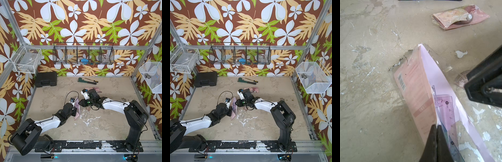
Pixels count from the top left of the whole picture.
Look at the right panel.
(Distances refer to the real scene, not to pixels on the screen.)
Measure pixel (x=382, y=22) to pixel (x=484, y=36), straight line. Around 27.9 cm
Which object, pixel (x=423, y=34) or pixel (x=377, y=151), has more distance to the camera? Pixel (x=423, y=34)
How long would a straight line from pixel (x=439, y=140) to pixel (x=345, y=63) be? Around 22.8 cm
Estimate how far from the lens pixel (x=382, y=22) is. Around 26.2 cm
